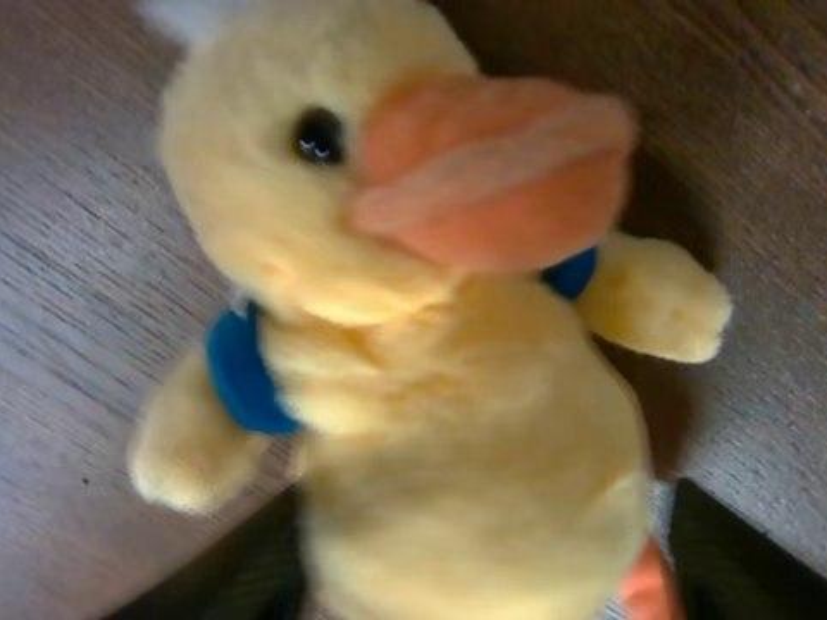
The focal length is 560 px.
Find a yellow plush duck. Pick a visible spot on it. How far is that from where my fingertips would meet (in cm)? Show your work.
Where the fingertips would meet: at (490, 510), depth ~ 9.5 cm
Yellow plush duck: at (393, 179), depth ~ 7.2 cm
Ahead = object depth - fingertip depth = 7.2 - 9.5 = -2.3 cm
Right of the fingertips ~ -1.2 cm
Down from the fingertips ~ -5.1 cm
Distance = sqrt(ahead**2 + right**2 + down**2) = sqrt((-2.3)**2 + (-1.2)**2 + (-5.1)**2) = 5.7 cm
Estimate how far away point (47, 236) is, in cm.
14.0
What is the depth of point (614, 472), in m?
0.09
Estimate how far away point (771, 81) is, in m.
0.10
